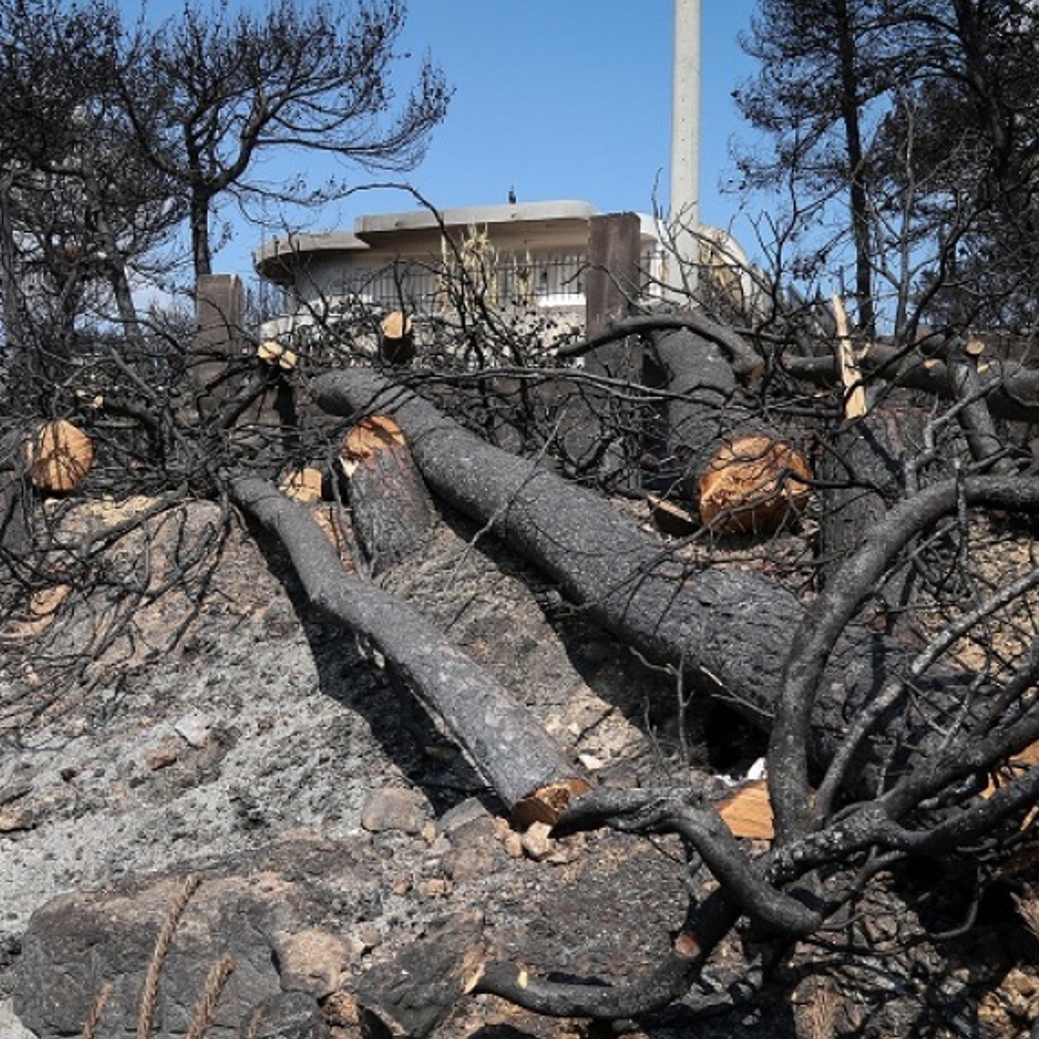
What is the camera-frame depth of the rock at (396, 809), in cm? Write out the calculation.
Edge pixels: (361, 808), (433, 810)
Physical size across the line of sight ≈ 19.4 cm
Size in the image = √((433 - 361)² + (810 - 808)²) = 72 px
Focal length ≈ 1460 px
Distance = focal length × physical size / size in the image = 1460 × 19.4 / 72 = 393.4 cm
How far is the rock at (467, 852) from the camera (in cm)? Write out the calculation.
Edge pixels: (479, 814), (479, 878)
Physical size across the line of sight ≈ 16.0 cm
Size in the image = 878 - 814 = 64 px
Distance = focal length × physical size / size in the image = 1460 × 16.0 / 64 = 365.0 cm
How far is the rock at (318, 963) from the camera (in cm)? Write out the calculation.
Edge pixels: (274, 957), (353, 957)
Physical size across the line of sight ≈ 18.1 cm
Size in the image = 353 - 274 = 79 px
Distance = focal length × physical size / size in the image = 1460 × 18.1 / 79 = 334.5 cm
